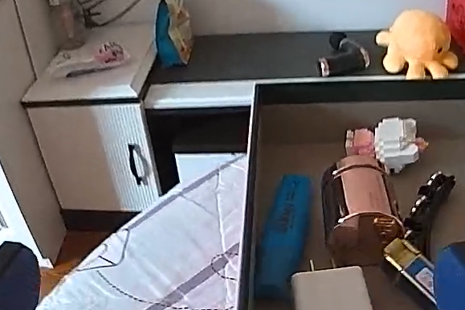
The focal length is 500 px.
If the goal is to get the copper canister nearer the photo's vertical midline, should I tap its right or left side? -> right
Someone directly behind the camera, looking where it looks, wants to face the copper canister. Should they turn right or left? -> right
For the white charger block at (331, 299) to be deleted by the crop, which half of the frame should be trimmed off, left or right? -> right
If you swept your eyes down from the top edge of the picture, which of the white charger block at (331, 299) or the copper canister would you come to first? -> the copper canister
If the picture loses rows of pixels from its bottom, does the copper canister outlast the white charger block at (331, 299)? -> yes
